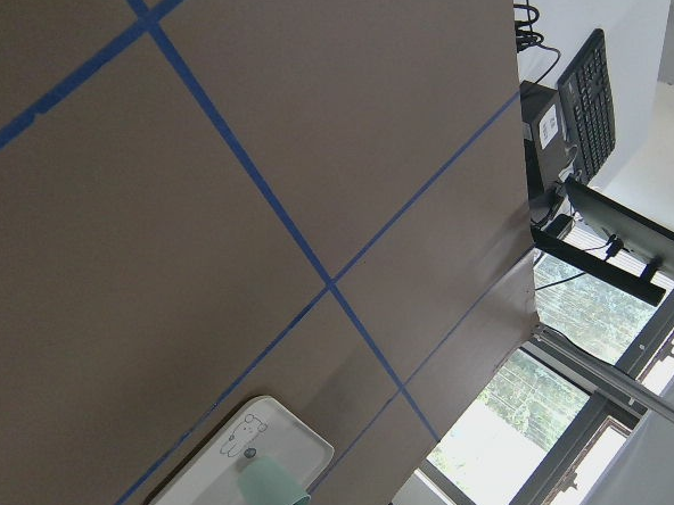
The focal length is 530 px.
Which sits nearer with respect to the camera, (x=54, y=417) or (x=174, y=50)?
(x=174, y=50)

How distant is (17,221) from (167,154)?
0.125 m

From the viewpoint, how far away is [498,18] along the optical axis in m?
0.654

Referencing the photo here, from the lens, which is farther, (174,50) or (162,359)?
(162,359)

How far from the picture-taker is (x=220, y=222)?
20.48 inches

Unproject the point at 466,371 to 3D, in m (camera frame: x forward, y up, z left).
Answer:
(1.193, -0.269, -0.292)

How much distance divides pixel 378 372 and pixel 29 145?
2.188 ft

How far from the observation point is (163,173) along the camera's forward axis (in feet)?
1.490

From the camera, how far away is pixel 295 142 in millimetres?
535

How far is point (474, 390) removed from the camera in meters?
1.298

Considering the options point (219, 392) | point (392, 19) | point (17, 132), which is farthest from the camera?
point (219, 392)

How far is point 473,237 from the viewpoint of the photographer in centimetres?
89.5

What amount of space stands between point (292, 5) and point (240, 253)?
24.6 cm

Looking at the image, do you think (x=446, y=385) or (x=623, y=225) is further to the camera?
(x=446, y=385)

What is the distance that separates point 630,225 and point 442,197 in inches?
16.22

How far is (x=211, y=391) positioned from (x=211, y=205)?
0.253 metres

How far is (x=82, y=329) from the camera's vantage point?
47.5 cm

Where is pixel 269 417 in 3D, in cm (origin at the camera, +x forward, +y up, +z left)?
(74.1, -23.2, 9.5)

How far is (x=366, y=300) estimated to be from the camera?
768 mm

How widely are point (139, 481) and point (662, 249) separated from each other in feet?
3.023

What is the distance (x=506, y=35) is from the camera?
26.85 inches

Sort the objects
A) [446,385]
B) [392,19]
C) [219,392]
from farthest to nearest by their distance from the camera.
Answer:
[446,385] > [219,392] > [392,19]

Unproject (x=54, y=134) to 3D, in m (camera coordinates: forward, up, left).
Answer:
(0.380, 0.085, 0.204)
